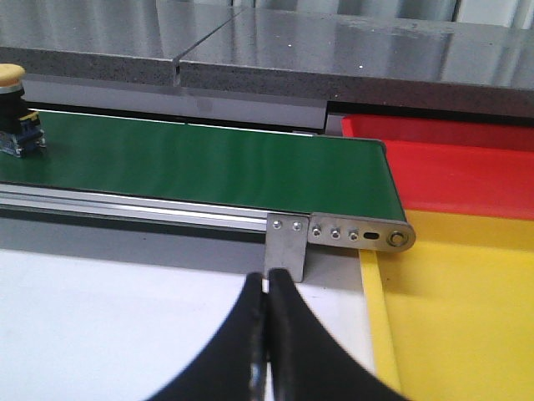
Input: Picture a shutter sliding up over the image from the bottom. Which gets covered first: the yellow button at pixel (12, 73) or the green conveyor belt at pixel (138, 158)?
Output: the green conveyor belt
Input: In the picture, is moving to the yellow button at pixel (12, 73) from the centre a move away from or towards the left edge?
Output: towards
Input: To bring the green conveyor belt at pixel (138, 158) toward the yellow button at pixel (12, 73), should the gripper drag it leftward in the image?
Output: yes
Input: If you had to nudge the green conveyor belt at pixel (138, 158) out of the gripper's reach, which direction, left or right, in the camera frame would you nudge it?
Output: left
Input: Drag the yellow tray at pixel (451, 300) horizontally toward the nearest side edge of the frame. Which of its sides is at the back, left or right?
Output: left
